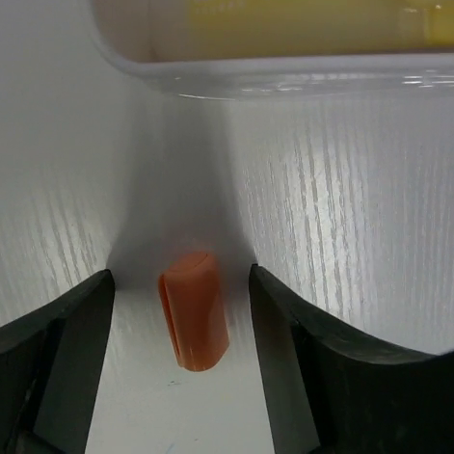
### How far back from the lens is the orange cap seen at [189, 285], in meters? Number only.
0.125

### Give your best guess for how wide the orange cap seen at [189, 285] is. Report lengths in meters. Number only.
0.020

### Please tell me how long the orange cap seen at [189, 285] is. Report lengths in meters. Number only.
0.041

